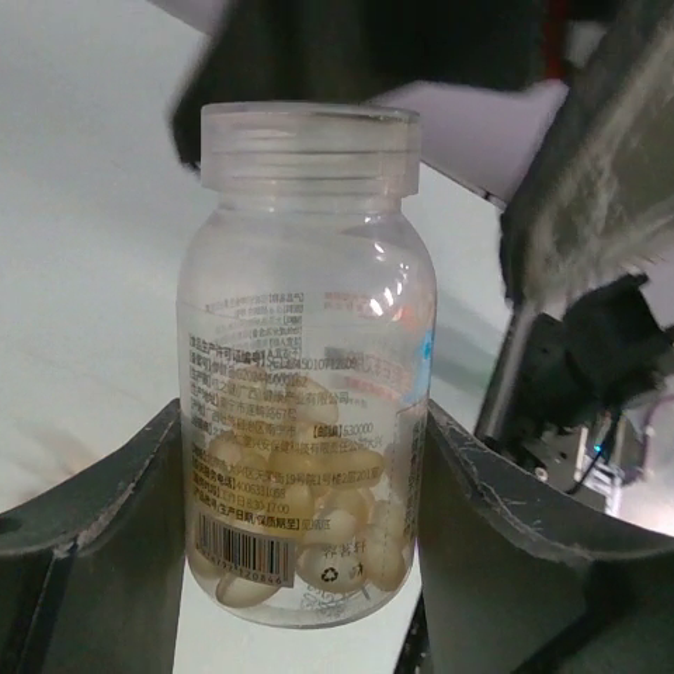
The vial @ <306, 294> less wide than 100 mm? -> Yes.
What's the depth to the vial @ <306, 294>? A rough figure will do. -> About 10 cm.
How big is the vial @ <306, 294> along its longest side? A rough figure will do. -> About 9 cm.
